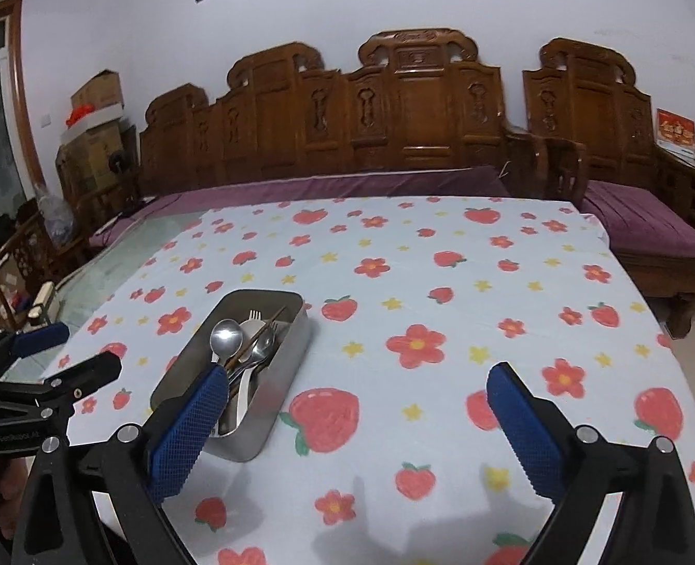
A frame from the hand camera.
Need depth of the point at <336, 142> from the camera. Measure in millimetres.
1341

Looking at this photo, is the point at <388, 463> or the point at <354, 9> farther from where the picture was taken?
point at <354, 9>

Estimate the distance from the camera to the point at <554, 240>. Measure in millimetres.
504

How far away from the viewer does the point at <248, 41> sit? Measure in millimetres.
1227

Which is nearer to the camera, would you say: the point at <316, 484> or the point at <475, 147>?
point at <316, 484>

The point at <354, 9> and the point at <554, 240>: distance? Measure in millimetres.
1319

